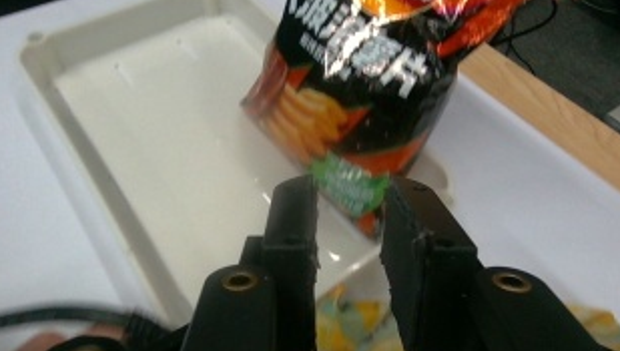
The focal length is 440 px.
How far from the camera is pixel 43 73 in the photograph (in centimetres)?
37.2

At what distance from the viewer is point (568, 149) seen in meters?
0.40

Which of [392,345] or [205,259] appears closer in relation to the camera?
[392,345]

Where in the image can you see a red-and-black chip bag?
(364, 65)

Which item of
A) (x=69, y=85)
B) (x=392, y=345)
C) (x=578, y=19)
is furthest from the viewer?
(x=578, y=19)

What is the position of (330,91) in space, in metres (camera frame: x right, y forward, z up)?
(0.012, 0.257, 0.049)

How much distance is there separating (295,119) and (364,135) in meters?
0.05

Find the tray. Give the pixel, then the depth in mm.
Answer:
(153, 125), 360 mm

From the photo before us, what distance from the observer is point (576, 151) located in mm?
397

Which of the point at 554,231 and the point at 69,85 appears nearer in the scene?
the point at 554,231

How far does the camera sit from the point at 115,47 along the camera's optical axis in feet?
1.34

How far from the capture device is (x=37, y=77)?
36.0 centimetres

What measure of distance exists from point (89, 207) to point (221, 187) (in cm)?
9.6

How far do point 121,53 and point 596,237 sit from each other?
0.43 m

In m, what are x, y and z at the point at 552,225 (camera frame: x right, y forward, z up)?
(0.182, 0.325, -0.038)

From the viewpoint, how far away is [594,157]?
1.291ft

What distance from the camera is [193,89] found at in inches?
15.24

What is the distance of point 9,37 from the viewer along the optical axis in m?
0.42

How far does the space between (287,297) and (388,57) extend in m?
0.19
